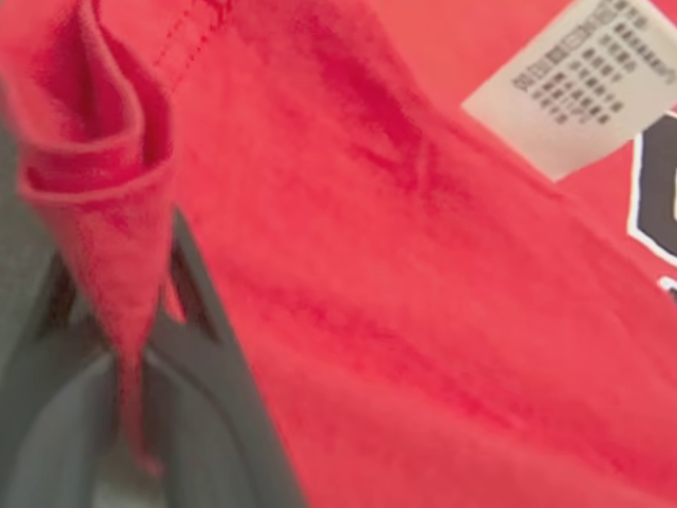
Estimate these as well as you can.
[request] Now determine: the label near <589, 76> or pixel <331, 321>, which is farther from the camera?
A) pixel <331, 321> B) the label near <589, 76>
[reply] B) the label near <589, 76>
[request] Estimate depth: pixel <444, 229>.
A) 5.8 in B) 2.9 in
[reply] A) 5.8 in
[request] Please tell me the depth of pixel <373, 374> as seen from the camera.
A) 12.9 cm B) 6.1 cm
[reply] A) 12.9 cm
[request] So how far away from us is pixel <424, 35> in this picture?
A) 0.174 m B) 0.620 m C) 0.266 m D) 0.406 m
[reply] A) 0.174 m
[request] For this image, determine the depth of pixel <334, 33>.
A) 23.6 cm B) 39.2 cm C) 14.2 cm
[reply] C) 14.2 cm
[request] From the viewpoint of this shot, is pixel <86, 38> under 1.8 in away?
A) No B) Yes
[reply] A) No
